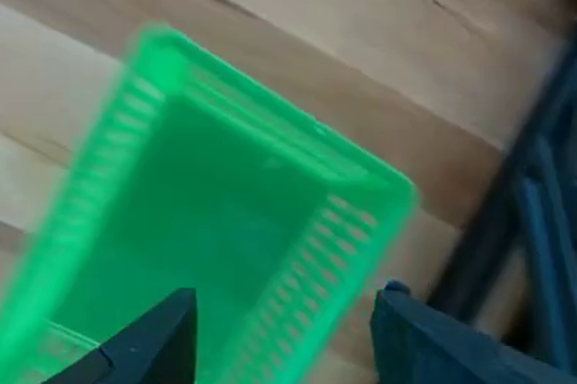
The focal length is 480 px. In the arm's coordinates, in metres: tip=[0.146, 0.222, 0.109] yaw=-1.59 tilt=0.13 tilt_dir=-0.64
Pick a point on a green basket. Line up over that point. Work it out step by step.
Green basket: pixel (222, 200)
Going straight down, the gripper lands at: (246, 199)
Offset right in the image ≈ -0.011 m
Offset up in the image ≈ 0.000 m
Image right, in the arm's axes = (cos(yaw), sin(yaw)) = (cos(-1.59), sin(-1.59)) = (-0.019, -1.000)
Image up, in the arm's axes = (-sin(yaw), cos(yaw)) = (1.000, -0.019)
Move = offset right · image right + offset up · image up = -0.011 · (-0.019, -1.000) + 0.000 · (1.000, -0.019) = (0.000, 0.011) m
New position = tip + move = (0.146, 0.222) + (0.000, 0.011) = (0.146, 0.233) m
Distance to move = √(0.000² + 0.011²) = 0.011 m
Already lined up (within 0.02 m)? 0.011 < 0.02, so yes
